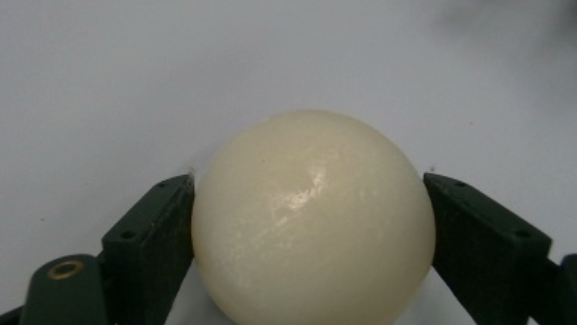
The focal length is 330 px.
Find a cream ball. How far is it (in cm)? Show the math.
Location: (315, 217)
Edge pixels: (209, 168), (415, 292)
Apparent span = sqrt((415 - 209)^2 + (292 - 168)^2) = 240 px
Actual span ≈ 5.8 cm
Depth = focal length * actual span / apparent span = 330 * 5.8 / 240 = 8.0 cm
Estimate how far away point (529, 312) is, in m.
0.069
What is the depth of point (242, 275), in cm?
7.2
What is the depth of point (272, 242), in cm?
7.2
